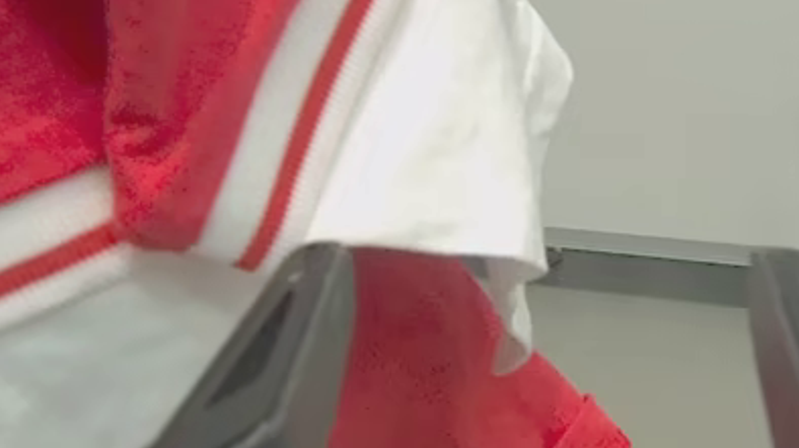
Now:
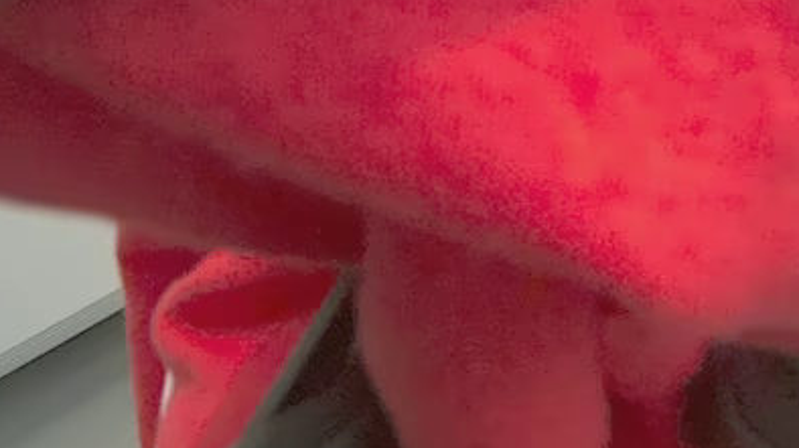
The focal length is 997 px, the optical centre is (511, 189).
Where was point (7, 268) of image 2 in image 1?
out of view
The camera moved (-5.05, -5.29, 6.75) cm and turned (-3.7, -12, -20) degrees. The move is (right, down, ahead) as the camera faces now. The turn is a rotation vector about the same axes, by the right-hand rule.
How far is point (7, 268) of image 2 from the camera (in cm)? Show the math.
In image 1: out of view, so can't triangulate
Estimated depth ≈ 62.9 cm
